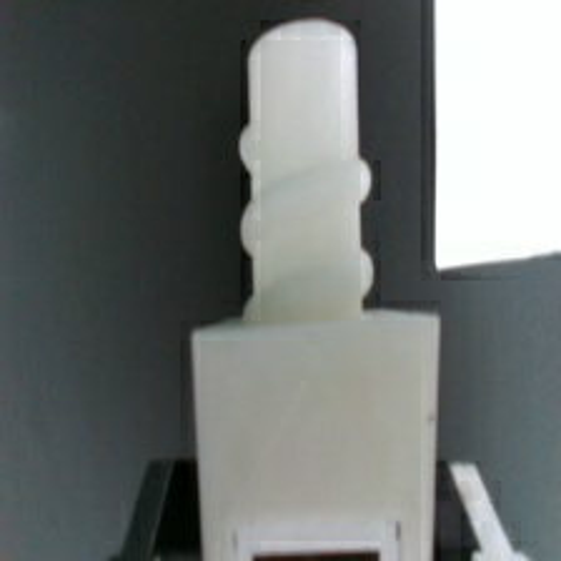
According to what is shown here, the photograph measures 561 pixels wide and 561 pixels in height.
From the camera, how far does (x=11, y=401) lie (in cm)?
10.9

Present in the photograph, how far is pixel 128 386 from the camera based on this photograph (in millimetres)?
107

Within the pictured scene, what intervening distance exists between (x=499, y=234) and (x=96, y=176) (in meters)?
0.10

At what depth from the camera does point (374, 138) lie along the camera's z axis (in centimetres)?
9.5

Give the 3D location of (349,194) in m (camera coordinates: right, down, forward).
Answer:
(0.011, -0.008, 0.068)

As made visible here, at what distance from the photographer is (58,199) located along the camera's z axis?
0.327 ft

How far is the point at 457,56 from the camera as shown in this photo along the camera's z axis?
92 mm

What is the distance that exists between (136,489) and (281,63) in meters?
0.08

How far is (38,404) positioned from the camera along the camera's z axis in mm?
109

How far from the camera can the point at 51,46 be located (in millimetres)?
94

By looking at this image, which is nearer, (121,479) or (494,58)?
(494,58)

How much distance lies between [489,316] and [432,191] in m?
0.02

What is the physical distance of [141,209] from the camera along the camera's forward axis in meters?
0.10

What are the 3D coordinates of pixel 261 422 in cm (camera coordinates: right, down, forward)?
(-0.3, 1.2, 5.9)

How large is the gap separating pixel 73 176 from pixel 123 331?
2.5 centimetres

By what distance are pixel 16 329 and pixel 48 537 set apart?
3.7 cm

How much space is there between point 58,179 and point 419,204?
3.52 inches

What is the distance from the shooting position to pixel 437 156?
0.10 m

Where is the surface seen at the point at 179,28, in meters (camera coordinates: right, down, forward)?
(-0.025, -0.032, 0.092)
